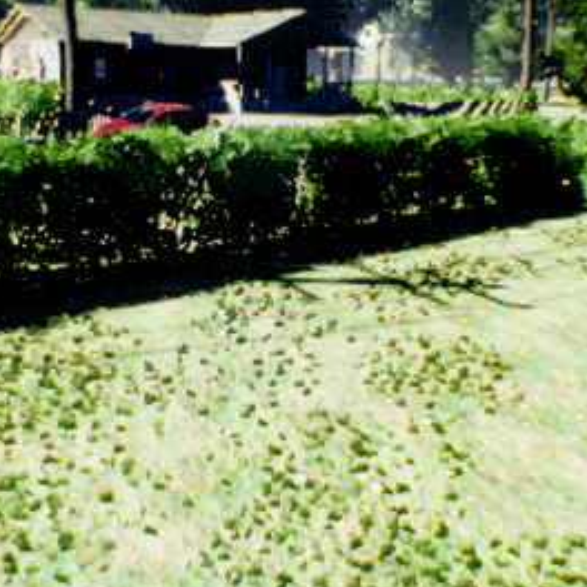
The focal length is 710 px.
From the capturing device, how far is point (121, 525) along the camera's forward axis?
16.3ft

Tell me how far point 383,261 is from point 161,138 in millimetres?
4126

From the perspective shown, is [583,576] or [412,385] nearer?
[583,576]

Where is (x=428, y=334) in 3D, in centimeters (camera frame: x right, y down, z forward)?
(158, 47, 877)

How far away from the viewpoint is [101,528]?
4.92 m

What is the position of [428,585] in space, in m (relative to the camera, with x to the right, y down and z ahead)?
(0.79, 1.76, 4.54)

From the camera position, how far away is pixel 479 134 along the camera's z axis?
15486 mm

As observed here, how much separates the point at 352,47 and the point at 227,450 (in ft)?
159

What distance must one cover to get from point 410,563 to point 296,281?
621 cm

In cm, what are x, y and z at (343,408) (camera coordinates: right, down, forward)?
(44, 105, 683)

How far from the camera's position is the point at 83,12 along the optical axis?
46.2 meters

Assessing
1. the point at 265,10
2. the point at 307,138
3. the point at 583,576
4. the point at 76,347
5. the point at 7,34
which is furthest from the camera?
the point at 265,10

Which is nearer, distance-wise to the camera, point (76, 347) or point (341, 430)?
point (341, 430)

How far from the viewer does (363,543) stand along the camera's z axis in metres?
4.93

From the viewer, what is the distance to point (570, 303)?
33.4 ft

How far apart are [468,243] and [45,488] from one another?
979 centimetres

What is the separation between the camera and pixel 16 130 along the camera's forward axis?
83.7ft

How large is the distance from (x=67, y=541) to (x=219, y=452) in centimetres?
157

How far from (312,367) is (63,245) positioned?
164 inches

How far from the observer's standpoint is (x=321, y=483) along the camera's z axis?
18.4 feet

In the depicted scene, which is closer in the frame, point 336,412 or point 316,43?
point 336,412

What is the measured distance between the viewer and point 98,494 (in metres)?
5.28

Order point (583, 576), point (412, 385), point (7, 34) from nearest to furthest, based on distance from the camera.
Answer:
point (583, 576) < point (412, 385) < point (7, 34)
